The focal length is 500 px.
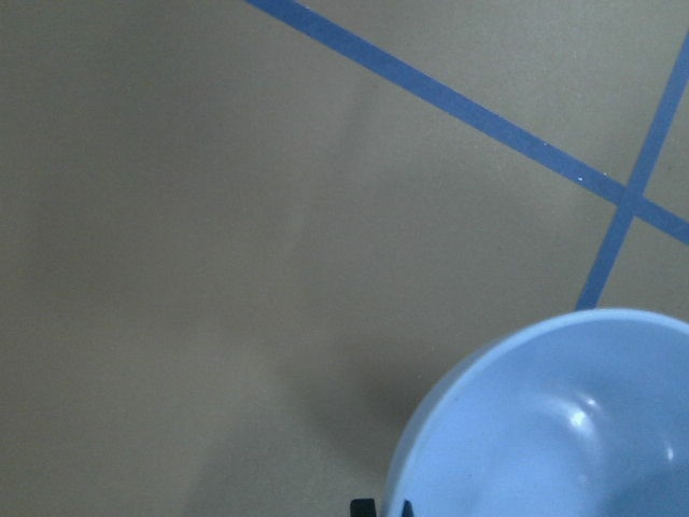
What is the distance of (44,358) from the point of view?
187mm

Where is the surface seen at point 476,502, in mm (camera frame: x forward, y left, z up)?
(192, -51, -93)

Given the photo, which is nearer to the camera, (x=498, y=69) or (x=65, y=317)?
(x=65, y=317)

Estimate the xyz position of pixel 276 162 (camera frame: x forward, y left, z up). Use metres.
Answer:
(0.201, 0.027, 0.040)

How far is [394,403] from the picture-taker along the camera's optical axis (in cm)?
21.4

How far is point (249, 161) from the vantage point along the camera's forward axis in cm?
19.9

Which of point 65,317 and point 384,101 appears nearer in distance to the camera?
point 65,317

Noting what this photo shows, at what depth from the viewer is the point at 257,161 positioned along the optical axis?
0.655ft

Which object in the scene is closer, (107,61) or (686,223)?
(107,61)

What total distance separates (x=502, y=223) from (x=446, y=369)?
0.226 feet

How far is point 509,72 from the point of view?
0.22 meters

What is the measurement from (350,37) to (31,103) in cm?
12.4

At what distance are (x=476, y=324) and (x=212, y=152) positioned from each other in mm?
133

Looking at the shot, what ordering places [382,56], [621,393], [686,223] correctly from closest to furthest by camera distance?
[621,393]
[382,56]
[686,223]

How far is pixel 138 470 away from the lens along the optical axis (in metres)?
0.20

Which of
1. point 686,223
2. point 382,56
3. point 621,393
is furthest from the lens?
point 686,223

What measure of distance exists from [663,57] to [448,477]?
0.702 ft

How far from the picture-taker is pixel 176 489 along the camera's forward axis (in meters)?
0.20

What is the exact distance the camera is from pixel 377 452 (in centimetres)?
21.3

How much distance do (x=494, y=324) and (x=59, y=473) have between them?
186 millimetres

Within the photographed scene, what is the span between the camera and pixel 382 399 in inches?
8.36

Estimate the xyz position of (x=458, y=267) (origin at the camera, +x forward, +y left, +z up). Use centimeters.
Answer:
(21.8, -4.9, -0.3)

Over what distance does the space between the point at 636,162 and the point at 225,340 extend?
20.3cm
